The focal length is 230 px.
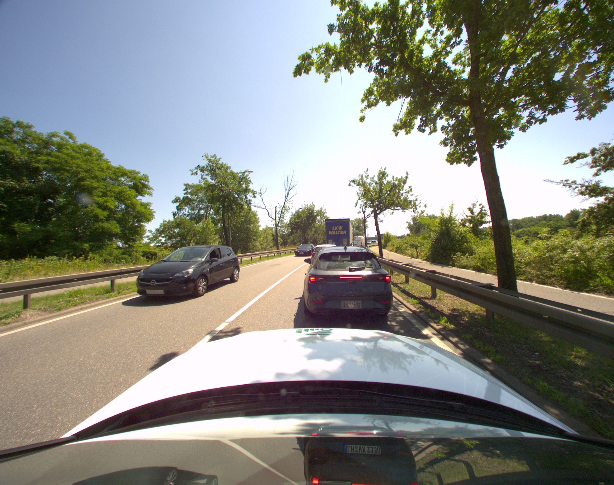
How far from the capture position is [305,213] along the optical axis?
4101 cm

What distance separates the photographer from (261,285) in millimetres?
8383

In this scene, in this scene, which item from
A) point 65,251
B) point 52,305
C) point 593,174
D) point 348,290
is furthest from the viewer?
point 65,251

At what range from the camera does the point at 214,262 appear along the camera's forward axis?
25.0ft

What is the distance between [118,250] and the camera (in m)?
18.7

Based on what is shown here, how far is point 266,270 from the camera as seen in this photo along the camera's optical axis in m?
13.1

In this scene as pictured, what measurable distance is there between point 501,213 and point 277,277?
27.1 ft

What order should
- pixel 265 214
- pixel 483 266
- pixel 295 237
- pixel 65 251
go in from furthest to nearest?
1. pixel 295 237
2. pixel 265 214
3. pixel 65 251
4. pixel 483 266

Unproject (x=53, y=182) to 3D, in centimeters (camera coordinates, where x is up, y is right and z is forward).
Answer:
(480, -2120, 1892)

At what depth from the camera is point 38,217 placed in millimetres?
16544

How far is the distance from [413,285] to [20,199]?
28981 mm

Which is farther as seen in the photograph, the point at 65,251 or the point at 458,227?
the point at 65,251

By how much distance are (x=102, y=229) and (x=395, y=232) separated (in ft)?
113

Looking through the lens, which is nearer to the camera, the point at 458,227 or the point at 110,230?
the point at 458,227

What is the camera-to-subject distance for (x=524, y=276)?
23.9 ft

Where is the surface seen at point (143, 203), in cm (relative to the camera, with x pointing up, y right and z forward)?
(372, -1661, 2273)

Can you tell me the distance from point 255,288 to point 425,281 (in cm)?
520

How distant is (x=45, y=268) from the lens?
12.8 metres

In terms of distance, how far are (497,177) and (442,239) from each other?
30.1ft

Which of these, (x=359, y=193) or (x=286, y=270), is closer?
(x=286, y=270)

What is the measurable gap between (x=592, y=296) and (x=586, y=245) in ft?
6.53

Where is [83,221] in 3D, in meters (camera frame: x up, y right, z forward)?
(1.44, -16.79, 16.95)

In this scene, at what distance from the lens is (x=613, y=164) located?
9.01 metres
